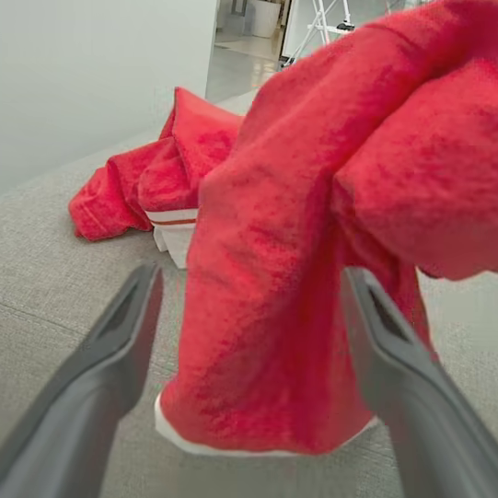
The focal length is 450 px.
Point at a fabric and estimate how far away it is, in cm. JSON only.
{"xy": [149, 177], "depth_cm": 30.9}
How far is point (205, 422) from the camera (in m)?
0.164
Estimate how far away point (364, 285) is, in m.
0.097
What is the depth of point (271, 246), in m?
0.145
